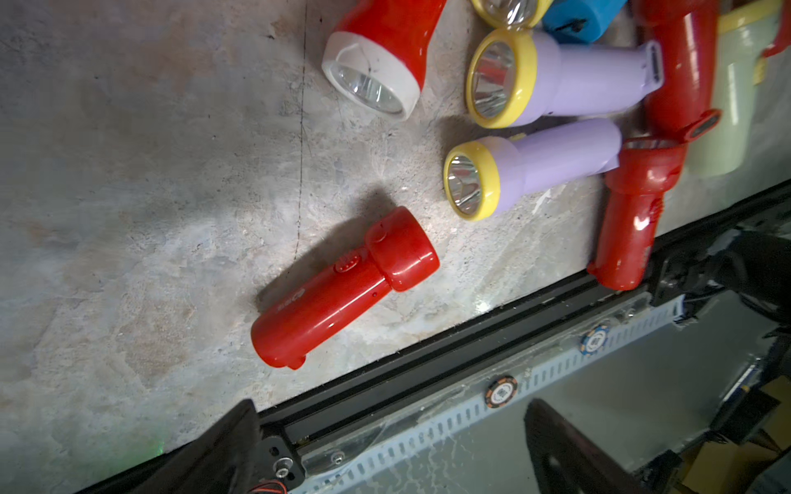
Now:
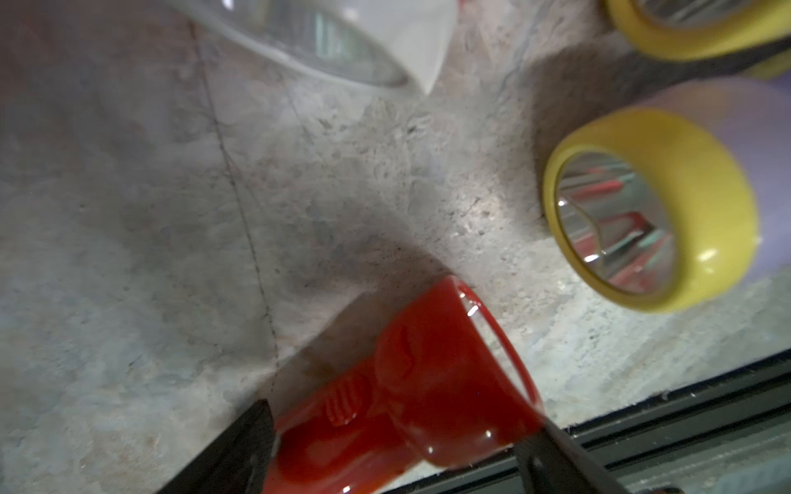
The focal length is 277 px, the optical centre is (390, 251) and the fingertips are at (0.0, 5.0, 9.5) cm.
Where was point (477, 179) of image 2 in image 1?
[415, 164]
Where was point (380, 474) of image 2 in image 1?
[362, 302]
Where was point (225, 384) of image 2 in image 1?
[257, 268]
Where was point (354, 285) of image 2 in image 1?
[350, 211]
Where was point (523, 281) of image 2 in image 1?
[433, 222]
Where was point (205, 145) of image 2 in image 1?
[293, 119]
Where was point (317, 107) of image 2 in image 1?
[350, 115]
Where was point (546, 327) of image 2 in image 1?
[443, 253]
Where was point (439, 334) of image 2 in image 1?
[399, 227]
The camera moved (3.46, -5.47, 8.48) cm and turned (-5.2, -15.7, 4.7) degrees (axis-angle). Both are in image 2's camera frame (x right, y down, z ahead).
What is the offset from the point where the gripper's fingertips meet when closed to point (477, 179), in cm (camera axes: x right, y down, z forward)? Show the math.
Same point in image 1: (415, 164)
Lens distortion: small, but non-square pixels can throw off triangulation
Estimated depth ≈ 8.8 cm
Right of the camera = (x - centre x) * depth / focal length = (477 - 390) * 8.8 / 277 = 2.8 cm
Down from the camera = (y - centre y) * depth / focal length = (179 - 251) * 8.8 / 277 = -2.3 cm
Offset = (right, down, depth) - fingertips = (2.8, -2.3, 8.8) - (0.0, 5.0, 9.5) = (2.8, -7.3, -0.7) cm
Would the fingertips close on that exact spot? no
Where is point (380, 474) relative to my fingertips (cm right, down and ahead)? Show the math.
Same point in image 1: (362, 302)
Lens distortion: small
Corrected for the turn = (362, 302) rotated by (5.2, 15.7, -4.7) degrees = (442, 276)
Disparity in y = 276 - 474 = -198 px
Pixels from centre = 276 - 251 = 25 px
Depth = (focal length * move down - pixels from centre * move ahead) / disparity = (277 * (-5.47) - 25 * 8.48) / (-198) = (-1515.19 - 212) / (-198) = -1727.19 / (-198) = 8.7 cm
Right of the camera ≈ -0.3 cm
Down from the camera ≈ 6.6 cm
Offset = (right, down, depth) - fingertips = (-0.3, 6.6, 8.7) - (0.0, 5.0, 9.5) = (-0.3, 1.6, -0.8) cm
Would the fingertips close on that exact spot? maybe
